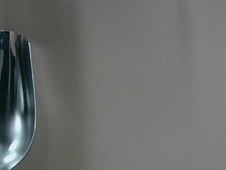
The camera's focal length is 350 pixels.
How far is the surface at (50, 43) away from the surface at (224, 140) (cm)? Write numbers in words. Twenty-one centimetres
Distance between the surface at (123, 27) and the surface at (194, 78) please
Measure in cm. Write numbers in words. Nine centimetres
How far away from the viewer does the surface at (224, 140) sit (cm)? Write numbers in words. Thirty-seven centimetres
the depth at the surface at (122, 148) (cm)? Write numbers in words. Thirty-eight centimetres
